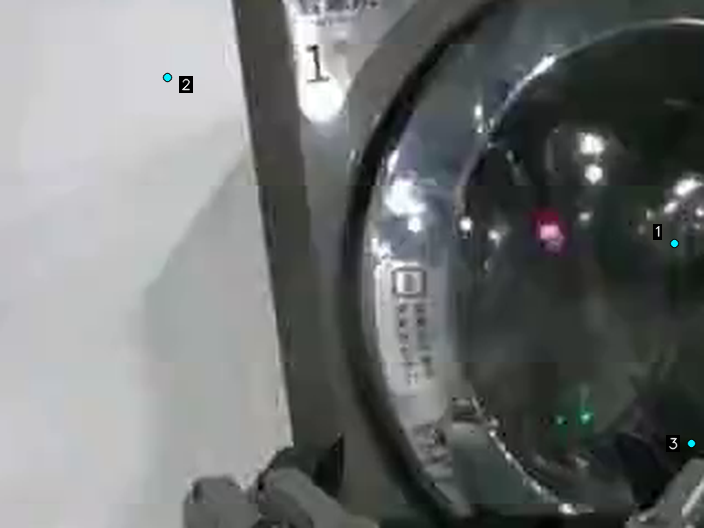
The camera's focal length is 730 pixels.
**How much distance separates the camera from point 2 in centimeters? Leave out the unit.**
143.1

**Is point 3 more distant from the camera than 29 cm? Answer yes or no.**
Yes

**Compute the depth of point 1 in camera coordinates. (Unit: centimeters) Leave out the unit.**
64.7

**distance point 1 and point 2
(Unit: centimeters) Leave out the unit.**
106.3

